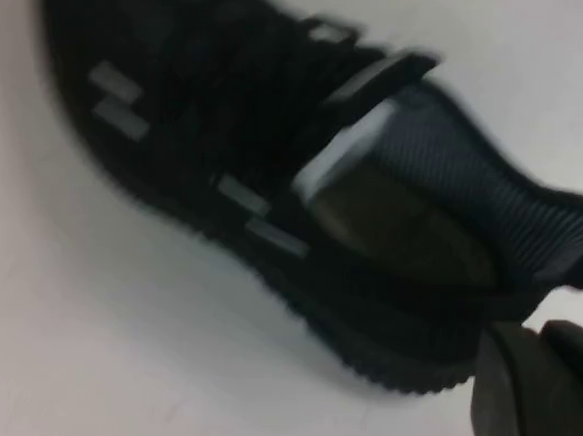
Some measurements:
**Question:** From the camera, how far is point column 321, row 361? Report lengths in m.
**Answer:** 0.304m.

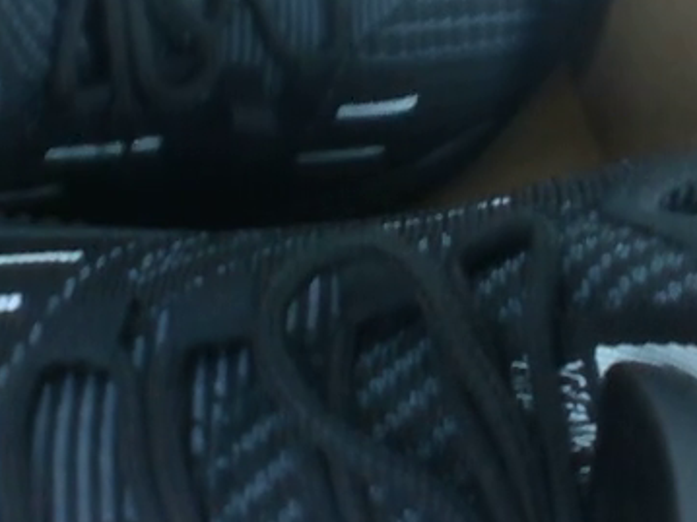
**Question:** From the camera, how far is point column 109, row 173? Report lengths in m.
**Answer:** 0.217m.

